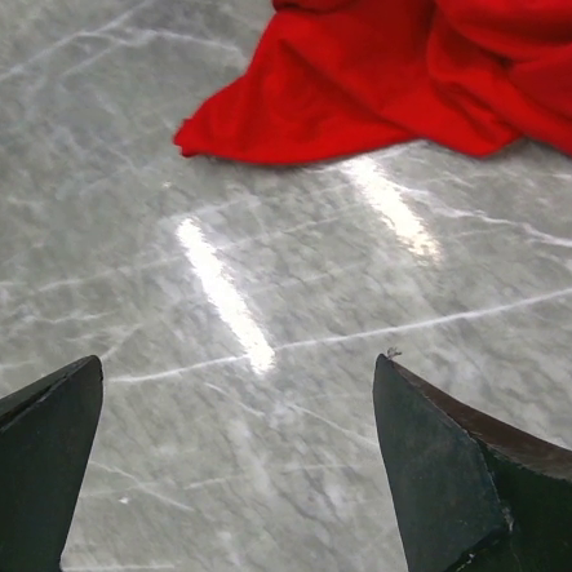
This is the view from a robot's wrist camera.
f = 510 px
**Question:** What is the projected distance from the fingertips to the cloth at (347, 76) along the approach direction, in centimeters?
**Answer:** approximately 20.9 centimeters

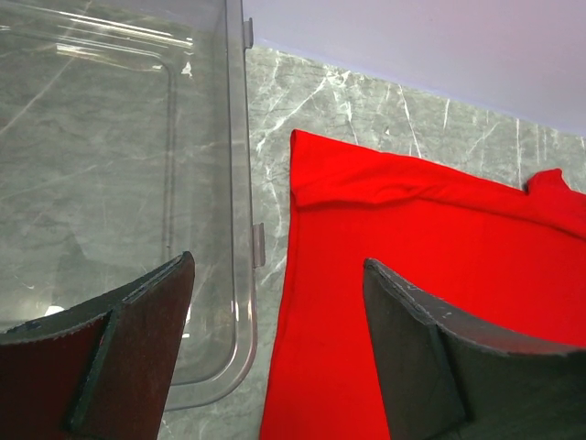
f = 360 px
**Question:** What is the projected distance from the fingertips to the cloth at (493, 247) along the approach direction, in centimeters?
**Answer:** approximately 20.4 centimeters

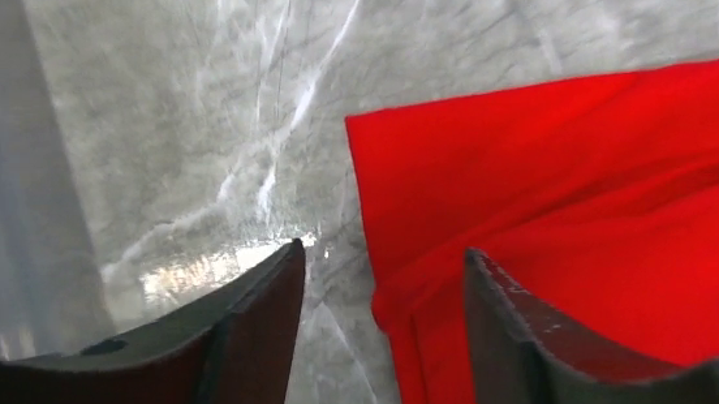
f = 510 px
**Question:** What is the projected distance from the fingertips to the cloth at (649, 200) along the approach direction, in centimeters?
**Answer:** approximately 5.2 centimeters

